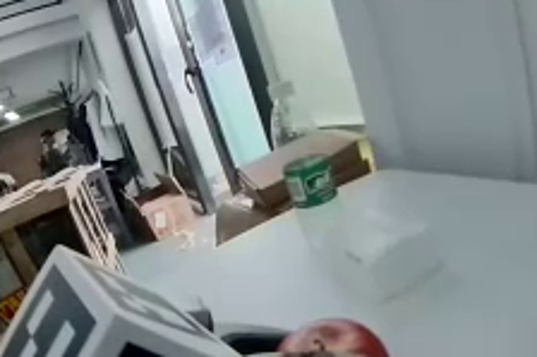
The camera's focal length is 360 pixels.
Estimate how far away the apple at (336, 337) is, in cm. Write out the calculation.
Physical size: about 5.7 cm
Endpoints: (292, 334), (383, 341)
Apparent size = sqrt((383 - 292)^2 + (341 - 334)^2) = 91 px
Depth = focal length * physical size / apparent size = 360 * 5.7 / 91 = 22.5 cm
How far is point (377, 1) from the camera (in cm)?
67.4
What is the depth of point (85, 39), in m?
3.890
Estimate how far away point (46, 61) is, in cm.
413.1
